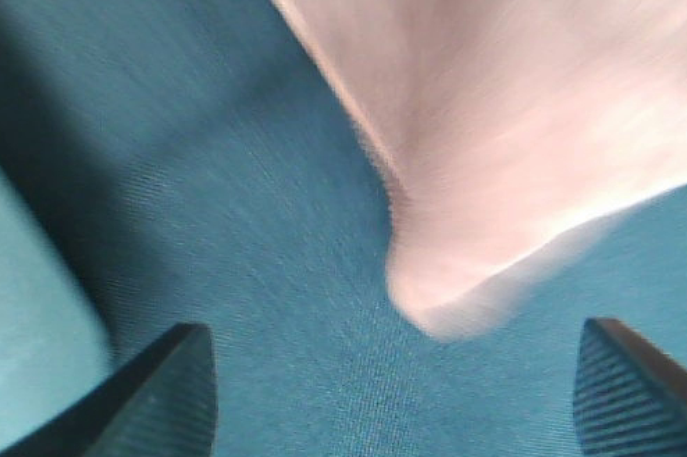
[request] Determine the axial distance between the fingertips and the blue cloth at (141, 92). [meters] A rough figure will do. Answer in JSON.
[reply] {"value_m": 0.18}
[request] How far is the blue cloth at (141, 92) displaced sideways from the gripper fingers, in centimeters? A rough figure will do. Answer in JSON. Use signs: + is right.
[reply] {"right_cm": -10}
